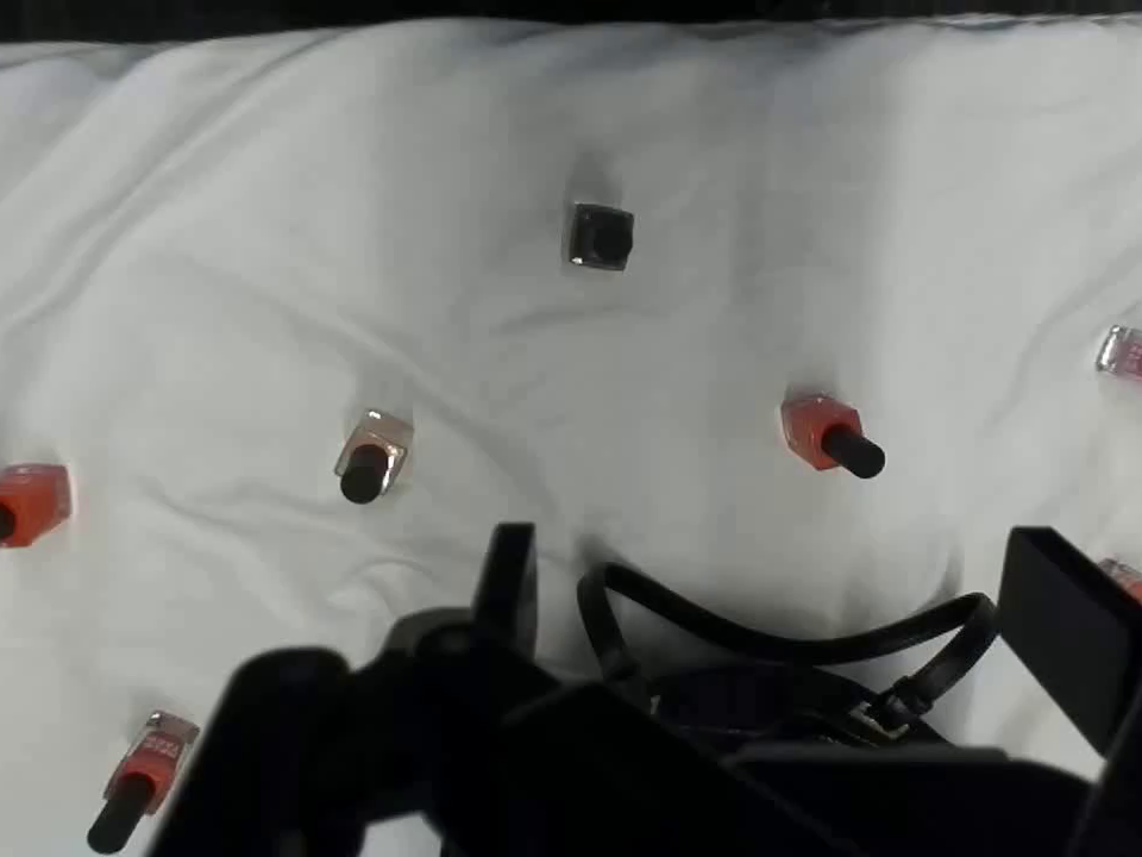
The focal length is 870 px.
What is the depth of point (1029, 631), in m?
0.150
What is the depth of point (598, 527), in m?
0.474
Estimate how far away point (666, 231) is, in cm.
44.0
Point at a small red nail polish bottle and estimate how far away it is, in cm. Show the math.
Position in the image: (822, 424)
Endpoints: (826, 470), (840, 401)
Size in pixels = sqrt((840 - 826)**2 + (470 - 401)**2) = 70 px
Physical size ~ 3.6 cm
Distance = focal length * physical size / size in pixels = 870 * 3.6 / 70 = 44.7 cm
